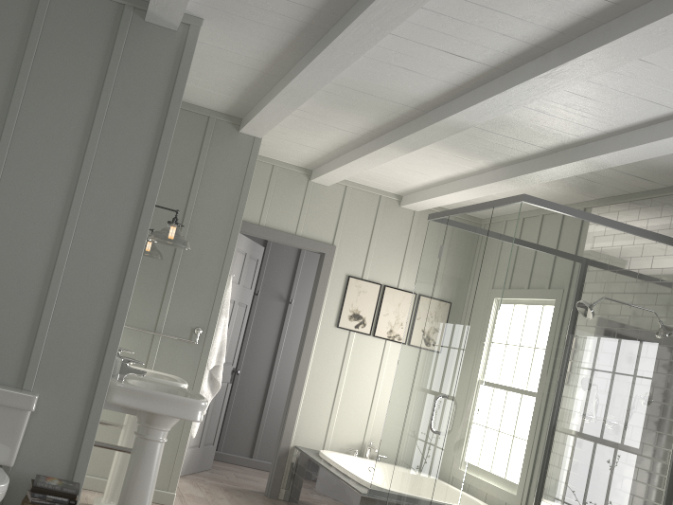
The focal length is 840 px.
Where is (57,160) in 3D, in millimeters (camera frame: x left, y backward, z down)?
(1355, -3954, -446)

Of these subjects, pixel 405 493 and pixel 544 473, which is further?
pixel 405 493

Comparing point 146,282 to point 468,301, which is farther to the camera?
point 146,282

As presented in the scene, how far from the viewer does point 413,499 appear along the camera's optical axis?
193 inches

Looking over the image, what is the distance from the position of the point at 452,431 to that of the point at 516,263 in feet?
3.21

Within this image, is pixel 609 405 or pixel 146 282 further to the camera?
pixel 146 282

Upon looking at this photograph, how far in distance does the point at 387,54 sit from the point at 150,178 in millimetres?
1325

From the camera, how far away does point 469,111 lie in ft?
14.6

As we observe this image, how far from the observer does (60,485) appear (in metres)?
3.73

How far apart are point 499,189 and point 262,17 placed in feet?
8.53

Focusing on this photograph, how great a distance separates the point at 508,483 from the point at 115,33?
307 cm

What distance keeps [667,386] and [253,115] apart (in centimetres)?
299

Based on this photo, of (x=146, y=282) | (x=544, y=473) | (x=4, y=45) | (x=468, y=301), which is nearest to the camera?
(x=4, y=45)

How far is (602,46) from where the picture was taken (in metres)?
3.34

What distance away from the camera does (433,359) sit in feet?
16.8

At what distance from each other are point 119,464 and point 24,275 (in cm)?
172

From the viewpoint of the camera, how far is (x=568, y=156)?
16.5 feet

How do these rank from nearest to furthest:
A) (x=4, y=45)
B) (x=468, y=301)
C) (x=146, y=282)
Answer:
(x=4, y=45), (x=468, y=301), (x=146, y=282)

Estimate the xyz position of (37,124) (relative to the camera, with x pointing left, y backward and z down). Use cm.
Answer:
(145, -393, -62)

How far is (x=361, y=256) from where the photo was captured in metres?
7.36

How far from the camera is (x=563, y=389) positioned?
15.2 feet

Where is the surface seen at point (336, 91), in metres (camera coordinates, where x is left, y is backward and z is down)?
(0.00, -4.91, -0.94)

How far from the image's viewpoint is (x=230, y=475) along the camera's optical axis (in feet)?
24.9
